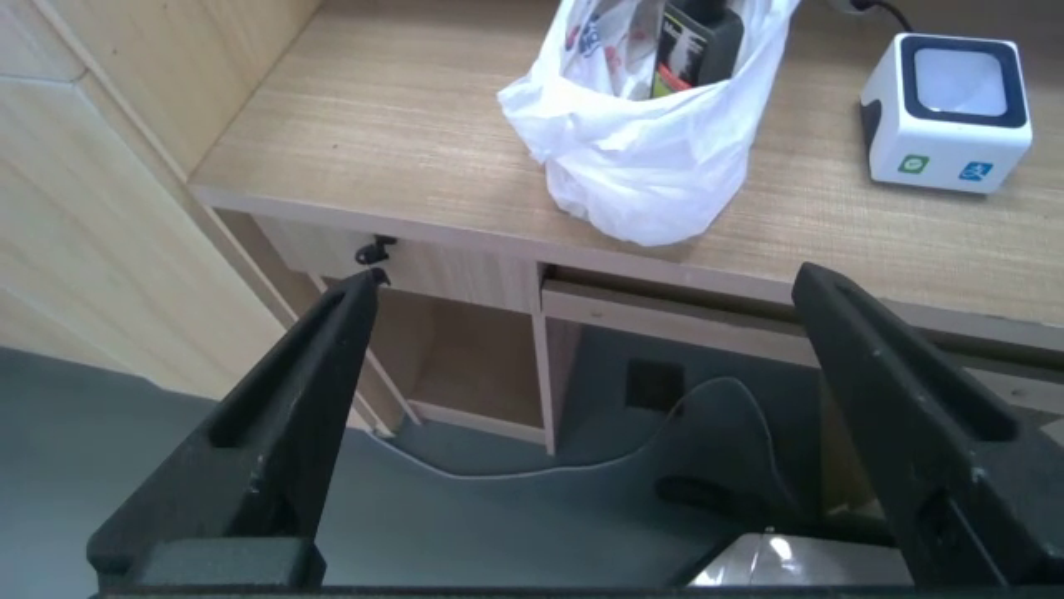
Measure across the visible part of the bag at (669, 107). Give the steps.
True size ≈ 16.4 cm
Edge pixels: (532, 65), (755, 134)
Size in pixels = √((755 − 532)² + (134 − 65)²) = 233 px
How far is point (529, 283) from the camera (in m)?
0.507
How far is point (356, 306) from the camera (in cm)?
11.6
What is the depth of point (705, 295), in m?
0.494
